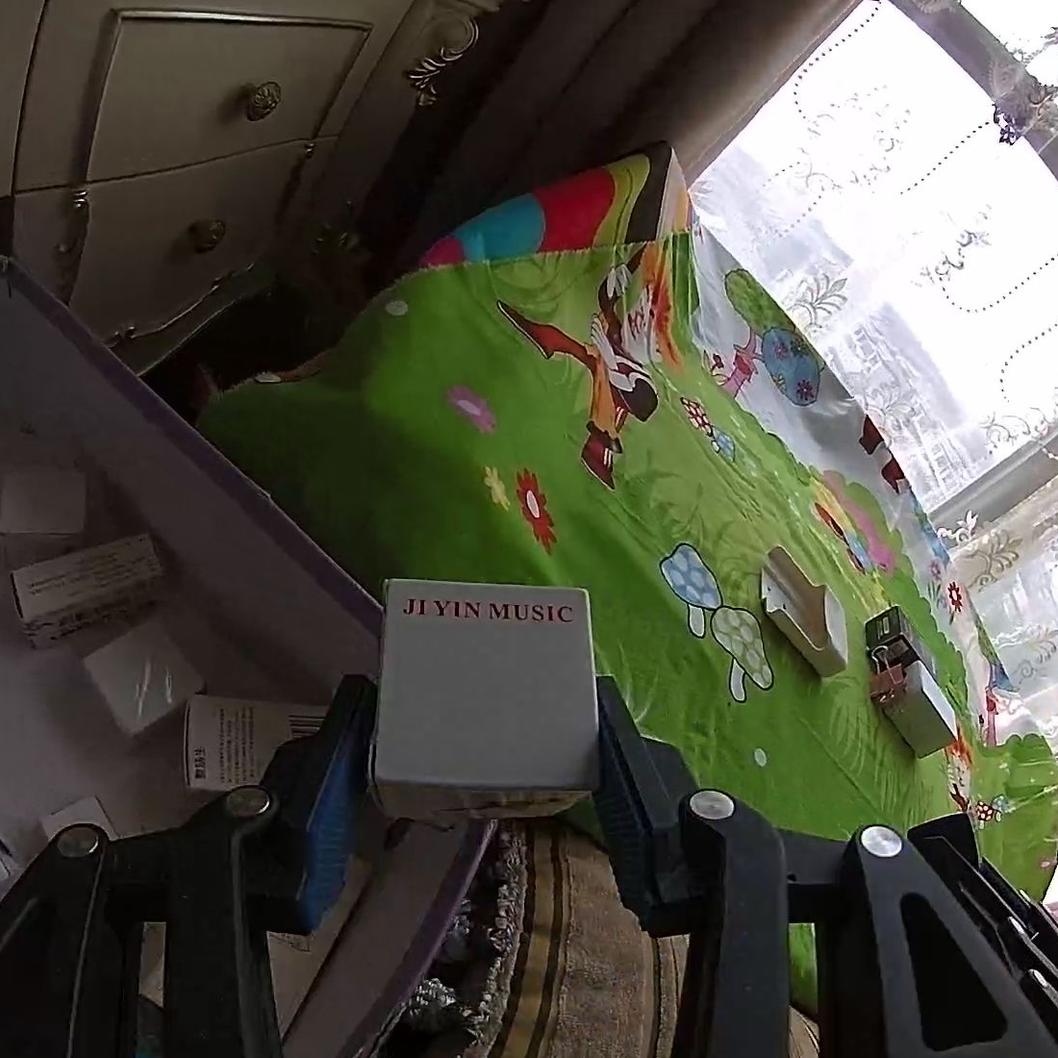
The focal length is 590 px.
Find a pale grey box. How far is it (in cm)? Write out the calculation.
Location: (488, 695)
Edge pixels: (379, 697), (596, 708)
Span in pixels = √((596 - 379)² + (708 - 697)²) = 217 px
Physical span ≈ 3.7 cm
Depth = focal length × physical span / span in pixels = 590 × 3.7 / 217 = 10.1 cm
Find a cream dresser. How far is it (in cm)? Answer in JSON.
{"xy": [188, 66], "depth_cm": 21.8}
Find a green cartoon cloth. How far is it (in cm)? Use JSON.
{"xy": [584, 400], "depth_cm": 33.9}
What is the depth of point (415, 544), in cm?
21.0
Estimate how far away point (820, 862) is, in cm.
6.2
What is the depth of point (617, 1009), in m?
0.132
